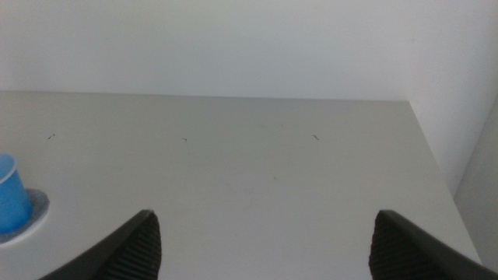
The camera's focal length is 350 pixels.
How far into the scene is the cup @ column 16, row 209, counting from the camera (inches)? Answer in JSON. -> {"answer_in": 16}
how much left or right till im lined up with the cup @ column 16, row 209
(Unit: inches) Answer in JSON. Positive means right. -> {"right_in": -11}
